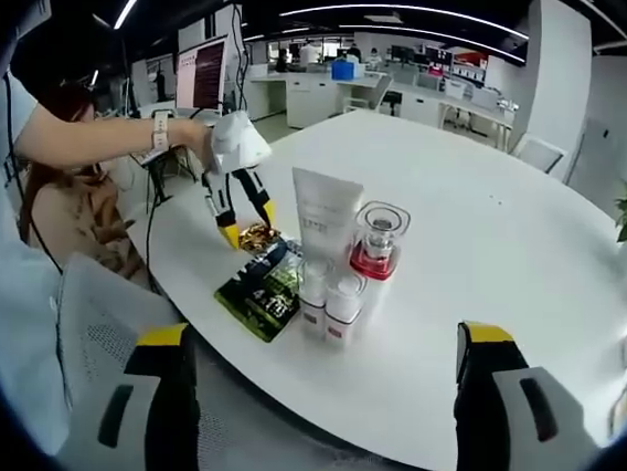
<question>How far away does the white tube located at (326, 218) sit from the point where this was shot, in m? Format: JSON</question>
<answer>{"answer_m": 0.185}</answer>
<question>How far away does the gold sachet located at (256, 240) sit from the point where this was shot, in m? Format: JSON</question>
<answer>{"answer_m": 0.381}</answer>
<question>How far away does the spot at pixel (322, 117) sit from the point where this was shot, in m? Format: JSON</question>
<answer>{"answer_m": 2.590}</answer>
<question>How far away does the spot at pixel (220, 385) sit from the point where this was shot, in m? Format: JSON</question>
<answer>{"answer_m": 0.214}</answer>
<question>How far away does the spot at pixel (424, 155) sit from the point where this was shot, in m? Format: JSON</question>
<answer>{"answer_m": 0.644}</answer>
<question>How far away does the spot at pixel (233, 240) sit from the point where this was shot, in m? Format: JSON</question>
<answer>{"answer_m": 0.346}</answer>
